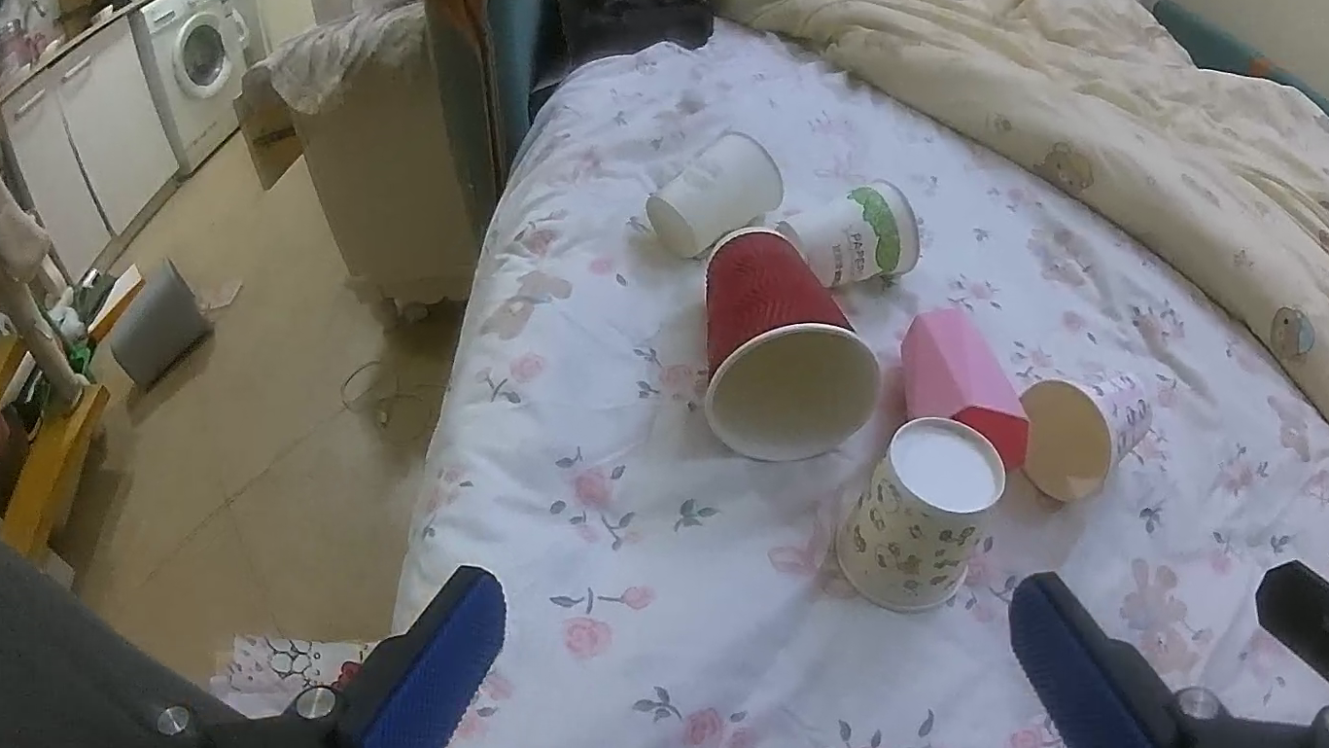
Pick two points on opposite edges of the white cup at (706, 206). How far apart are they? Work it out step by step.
Real size ≈ 9.9 cm
Edges: (662, 243), (769, 156)
Apparent size = √((769 - 662)² + (243 - 156)²) = 138 px
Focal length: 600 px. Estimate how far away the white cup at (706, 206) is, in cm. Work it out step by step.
Distance from the camera = focal length · real size / apparent size = 600 · 9.9 / 138 = 43.0 cm
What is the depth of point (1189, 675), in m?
0.24
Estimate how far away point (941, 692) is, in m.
0.24
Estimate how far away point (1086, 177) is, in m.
0.52
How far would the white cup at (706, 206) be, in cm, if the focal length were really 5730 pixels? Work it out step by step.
Distance from the camera = focal length · real size / apparent size = 5730 · 9.9 / 138 = 411.1 cm
